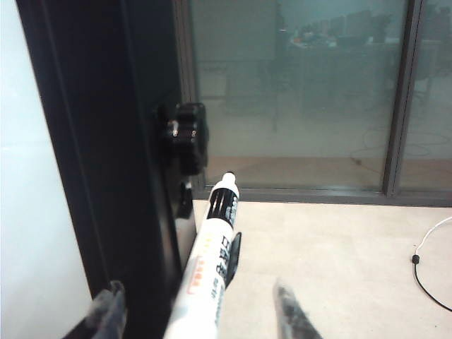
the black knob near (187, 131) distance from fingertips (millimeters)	48
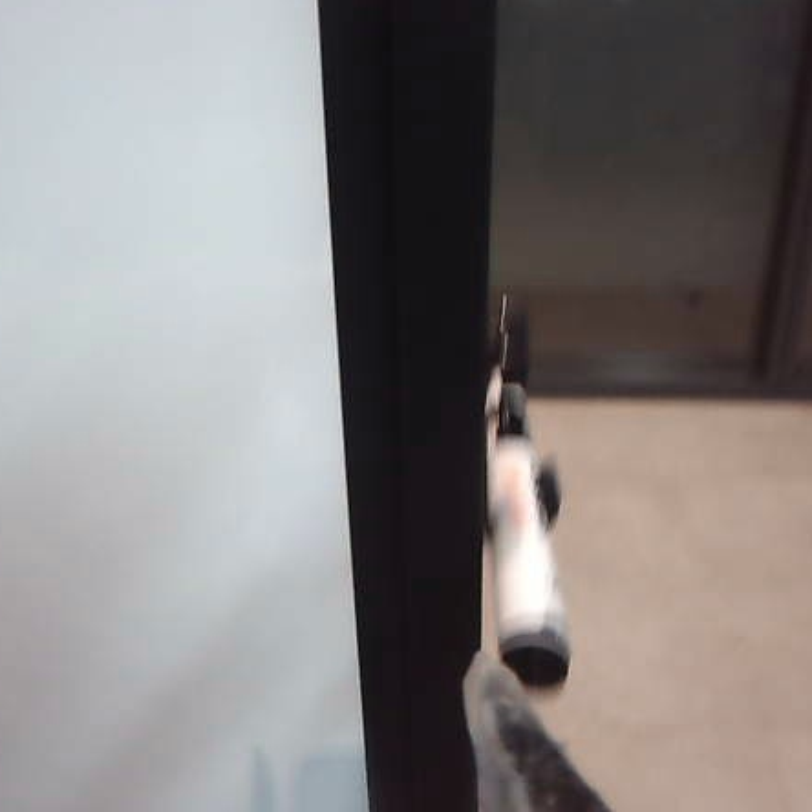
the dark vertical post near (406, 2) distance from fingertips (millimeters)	125
